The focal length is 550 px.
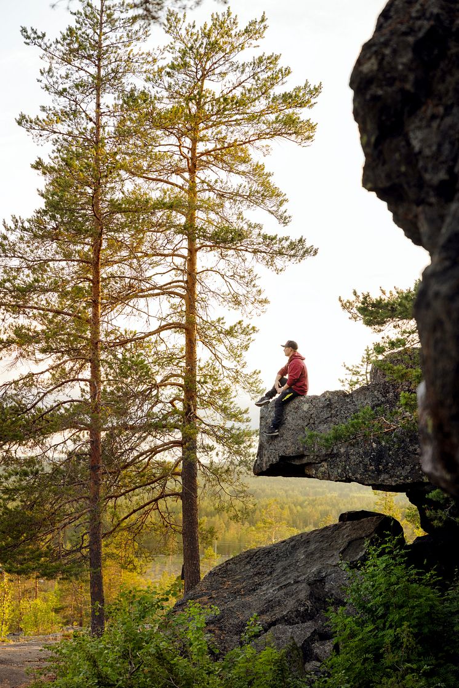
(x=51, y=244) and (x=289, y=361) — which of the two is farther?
(x=51, y=244)

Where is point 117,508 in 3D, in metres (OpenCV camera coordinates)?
(-3.08, 4.52, 15.02)

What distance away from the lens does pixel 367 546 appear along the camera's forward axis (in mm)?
8539

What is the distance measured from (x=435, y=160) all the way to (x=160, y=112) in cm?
1146

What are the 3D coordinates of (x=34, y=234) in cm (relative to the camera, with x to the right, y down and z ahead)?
(-459, -258, 1292)

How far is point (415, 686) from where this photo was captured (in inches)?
212

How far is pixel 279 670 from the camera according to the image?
571cm

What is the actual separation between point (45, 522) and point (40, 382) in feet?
11.1

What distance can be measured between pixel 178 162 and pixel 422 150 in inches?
471

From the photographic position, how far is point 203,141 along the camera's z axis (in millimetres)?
13695

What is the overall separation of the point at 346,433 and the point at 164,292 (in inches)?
291

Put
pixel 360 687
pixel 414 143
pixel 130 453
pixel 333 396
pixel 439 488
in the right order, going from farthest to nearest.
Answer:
pixel 130 453 > pixel 333 396 > pixel 439 488 > pixel 360 687 > pixel 414 143

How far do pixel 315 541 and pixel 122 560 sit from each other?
7599mm

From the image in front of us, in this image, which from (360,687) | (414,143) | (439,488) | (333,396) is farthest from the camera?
(333,396)

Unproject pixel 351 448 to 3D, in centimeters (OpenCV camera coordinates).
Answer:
(208, 178, 933)

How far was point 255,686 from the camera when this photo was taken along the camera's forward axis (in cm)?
544

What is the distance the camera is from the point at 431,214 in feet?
8.47

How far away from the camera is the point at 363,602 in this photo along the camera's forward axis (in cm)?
670

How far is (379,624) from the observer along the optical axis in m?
6.47

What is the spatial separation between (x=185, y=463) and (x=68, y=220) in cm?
642

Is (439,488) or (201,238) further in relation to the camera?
(201,238)

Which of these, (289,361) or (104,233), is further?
(104,233)

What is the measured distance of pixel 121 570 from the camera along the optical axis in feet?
120
